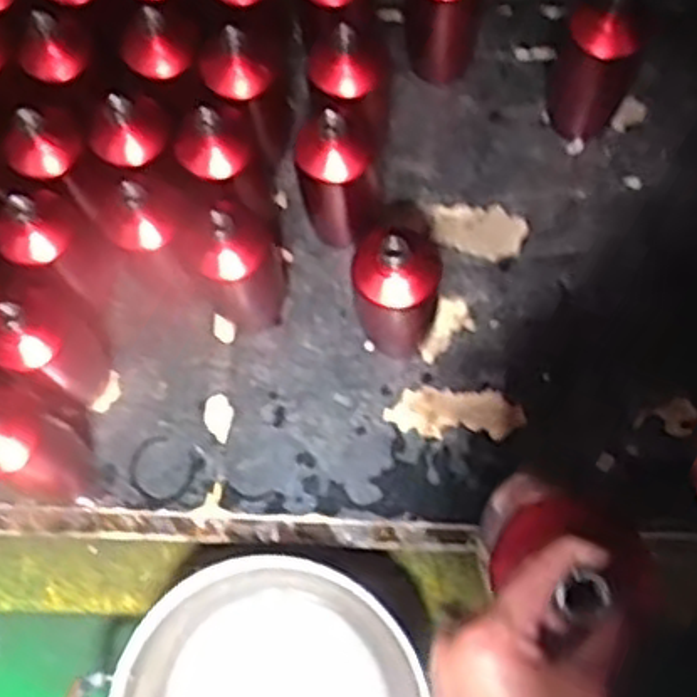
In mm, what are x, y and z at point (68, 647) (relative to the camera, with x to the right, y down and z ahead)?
(-363, 386, 1280)

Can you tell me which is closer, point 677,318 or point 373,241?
point 373,241

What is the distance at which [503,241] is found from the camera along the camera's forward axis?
3.559 feet

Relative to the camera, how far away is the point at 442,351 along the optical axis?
1040 mm

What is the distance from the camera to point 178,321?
1069 millimetres

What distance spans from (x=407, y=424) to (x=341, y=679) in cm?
30.8

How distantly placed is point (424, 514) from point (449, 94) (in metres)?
0.476

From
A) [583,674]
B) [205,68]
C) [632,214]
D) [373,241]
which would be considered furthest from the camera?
[632,214]

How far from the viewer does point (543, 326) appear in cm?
105.8

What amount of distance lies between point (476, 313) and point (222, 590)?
0.411 m

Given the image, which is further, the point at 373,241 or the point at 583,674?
the point at 373,241

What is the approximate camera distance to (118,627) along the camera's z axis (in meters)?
1.295

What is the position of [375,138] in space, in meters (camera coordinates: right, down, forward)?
(0.027, -0.213, 0.993)

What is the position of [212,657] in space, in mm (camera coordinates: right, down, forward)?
(-150, 338, 1101)

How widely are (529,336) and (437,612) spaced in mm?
410

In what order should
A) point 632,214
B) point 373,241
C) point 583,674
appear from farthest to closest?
point 632,214
point 373,241
point 583,674

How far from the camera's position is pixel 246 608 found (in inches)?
43.49

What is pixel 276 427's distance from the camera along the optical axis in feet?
3.357

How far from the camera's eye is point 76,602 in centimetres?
130.6

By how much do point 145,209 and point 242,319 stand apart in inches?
6.92

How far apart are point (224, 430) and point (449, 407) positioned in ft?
0.764

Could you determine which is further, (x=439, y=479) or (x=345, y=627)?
(x=345, y=627)

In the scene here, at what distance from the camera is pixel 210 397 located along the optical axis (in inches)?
40.59
